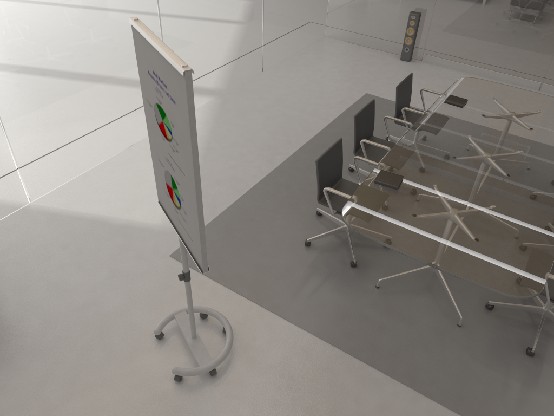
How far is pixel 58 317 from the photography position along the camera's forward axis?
343 cm

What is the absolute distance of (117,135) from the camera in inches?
197

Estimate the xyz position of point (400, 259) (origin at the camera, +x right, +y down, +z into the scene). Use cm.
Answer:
(103, 43, 399)

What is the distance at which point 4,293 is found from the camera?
358 centimetres

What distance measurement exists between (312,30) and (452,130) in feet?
13.7

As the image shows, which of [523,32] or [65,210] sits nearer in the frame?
[65,210]

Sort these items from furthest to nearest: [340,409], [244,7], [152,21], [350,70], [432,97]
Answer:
[350,70]
[432,97]
[244,7]
[152,21]
[340,409]

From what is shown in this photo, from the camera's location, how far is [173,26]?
5.11m

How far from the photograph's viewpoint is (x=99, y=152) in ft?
16.1

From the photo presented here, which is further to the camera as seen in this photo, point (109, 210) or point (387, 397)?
point (109, 210)

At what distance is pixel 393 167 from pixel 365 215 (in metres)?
0.67

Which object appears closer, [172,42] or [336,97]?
[172,42]

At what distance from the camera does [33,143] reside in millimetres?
4221

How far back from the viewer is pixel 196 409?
115 inches

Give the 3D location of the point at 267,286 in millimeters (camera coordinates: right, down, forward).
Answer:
(-73, 606, 3716)

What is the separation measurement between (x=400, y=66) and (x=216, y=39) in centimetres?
297

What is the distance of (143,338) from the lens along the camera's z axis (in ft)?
10.9

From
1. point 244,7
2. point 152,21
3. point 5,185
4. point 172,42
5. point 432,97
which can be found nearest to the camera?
point 5,185

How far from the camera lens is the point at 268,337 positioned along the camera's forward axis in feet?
11.0

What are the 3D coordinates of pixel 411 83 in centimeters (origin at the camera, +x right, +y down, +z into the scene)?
(142, -131, 506)

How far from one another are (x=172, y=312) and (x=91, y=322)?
59cm

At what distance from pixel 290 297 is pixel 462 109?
2.52 m

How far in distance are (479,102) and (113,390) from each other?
161 inches
